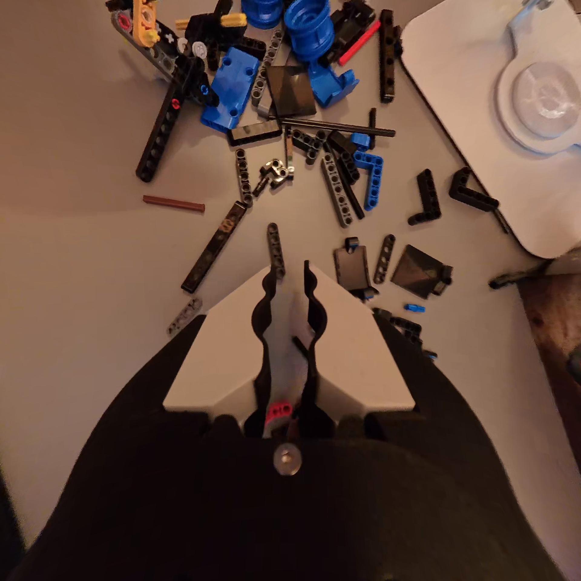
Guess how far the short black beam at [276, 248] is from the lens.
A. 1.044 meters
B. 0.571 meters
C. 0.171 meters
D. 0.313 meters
C. 0.171 meters

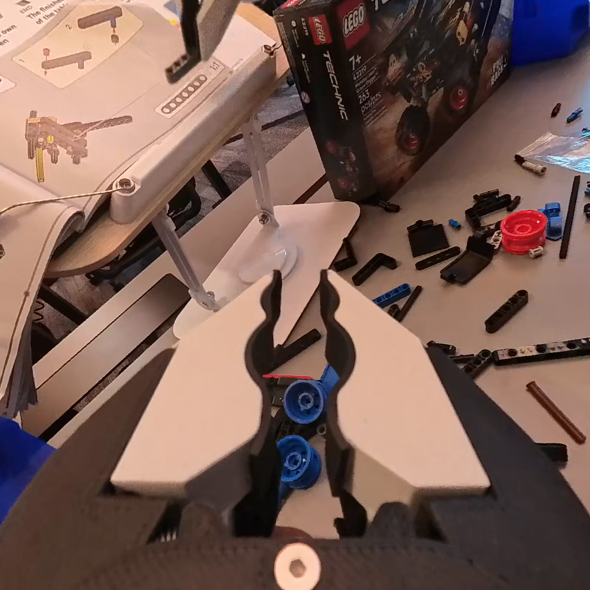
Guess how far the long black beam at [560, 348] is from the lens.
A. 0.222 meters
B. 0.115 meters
A. 0.222 meters

